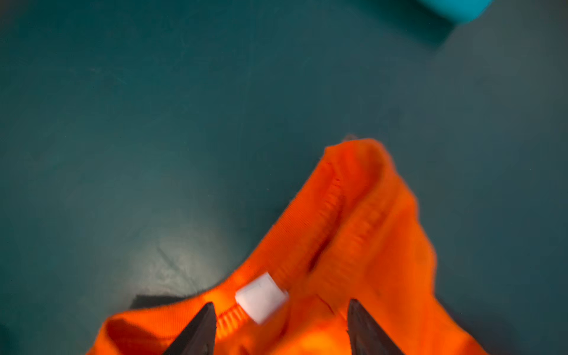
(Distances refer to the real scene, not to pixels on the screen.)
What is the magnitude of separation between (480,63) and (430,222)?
0.11m

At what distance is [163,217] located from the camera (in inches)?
4.95

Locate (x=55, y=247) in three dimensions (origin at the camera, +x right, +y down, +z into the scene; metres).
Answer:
(-0.141, 0.038, 0.123)

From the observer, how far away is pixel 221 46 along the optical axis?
0.424 feet

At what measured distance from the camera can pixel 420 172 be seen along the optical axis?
0.440ft

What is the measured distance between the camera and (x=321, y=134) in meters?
0.13

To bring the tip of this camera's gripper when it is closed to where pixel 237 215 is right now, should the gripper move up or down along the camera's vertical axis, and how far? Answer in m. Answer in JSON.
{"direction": "up", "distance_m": 0.031}

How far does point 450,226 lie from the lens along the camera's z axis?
0.441 ft

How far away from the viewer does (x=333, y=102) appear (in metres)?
0.13

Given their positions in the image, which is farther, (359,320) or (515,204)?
(515,204)

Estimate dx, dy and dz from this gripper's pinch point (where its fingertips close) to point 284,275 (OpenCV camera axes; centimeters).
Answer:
(0.2, 0.2, 2.6)

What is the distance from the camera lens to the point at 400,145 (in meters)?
0.13

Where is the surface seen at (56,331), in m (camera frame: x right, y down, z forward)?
(-0.140, 0.086, 0.122)

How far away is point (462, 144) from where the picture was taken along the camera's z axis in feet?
0.45

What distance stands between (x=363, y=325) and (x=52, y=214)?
0.18 meters

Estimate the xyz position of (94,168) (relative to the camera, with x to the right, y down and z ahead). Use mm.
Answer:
(-119, -8, 125)

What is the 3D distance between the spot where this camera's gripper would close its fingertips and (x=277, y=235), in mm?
36

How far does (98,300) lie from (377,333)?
0.16m

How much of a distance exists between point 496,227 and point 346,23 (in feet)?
0.54

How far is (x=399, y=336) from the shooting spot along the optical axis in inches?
4.20

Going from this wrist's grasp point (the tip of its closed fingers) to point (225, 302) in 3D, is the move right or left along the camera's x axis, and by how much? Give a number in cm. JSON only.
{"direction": "left", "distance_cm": 3.4}

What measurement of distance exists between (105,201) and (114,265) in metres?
0.04

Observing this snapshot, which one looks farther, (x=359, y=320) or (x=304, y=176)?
(x=304, y=176)

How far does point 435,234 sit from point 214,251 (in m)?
0.15
